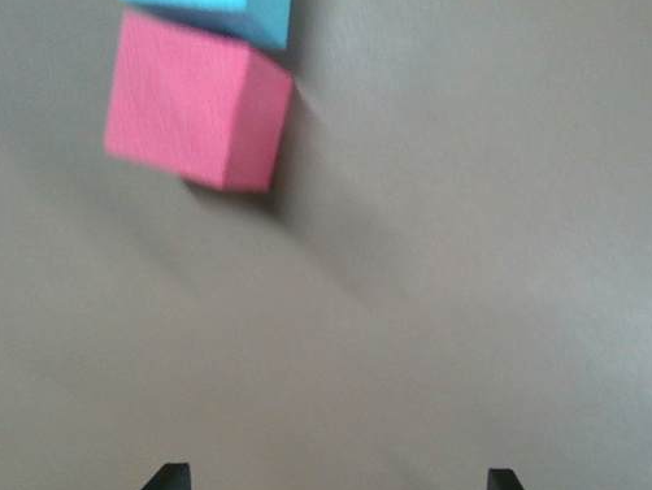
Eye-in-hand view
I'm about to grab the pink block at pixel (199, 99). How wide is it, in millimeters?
That'd be about 81 millimeters.
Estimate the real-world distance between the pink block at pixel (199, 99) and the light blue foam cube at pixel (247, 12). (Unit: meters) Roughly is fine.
Best guess: 0.04 meters.
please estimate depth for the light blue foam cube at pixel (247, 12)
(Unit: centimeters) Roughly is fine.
It's 21 centimeters away.
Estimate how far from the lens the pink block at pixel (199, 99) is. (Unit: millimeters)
Looks like 218 millimeters.
